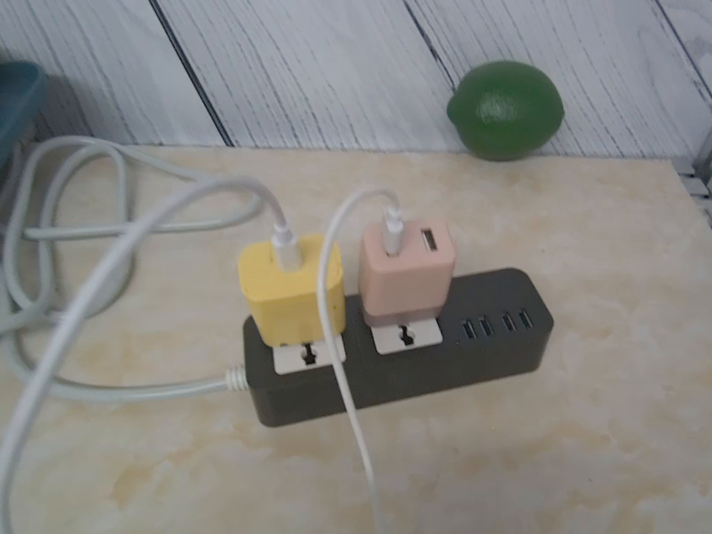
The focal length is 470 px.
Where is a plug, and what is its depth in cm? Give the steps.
Position in the image: (405, 281)
Edge pixels: (403, 222), (412, 323)
Apparent size = √((412 - 403)² + (323 - 222)²) = 101 px
Actual size ≈ 4.6 cm
Depth = focal length · actual size / apparent size = 470 · 4.6 / 101 = 21.4 cm
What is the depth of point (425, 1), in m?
0.317
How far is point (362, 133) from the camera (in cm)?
38.0
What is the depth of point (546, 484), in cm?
21.8
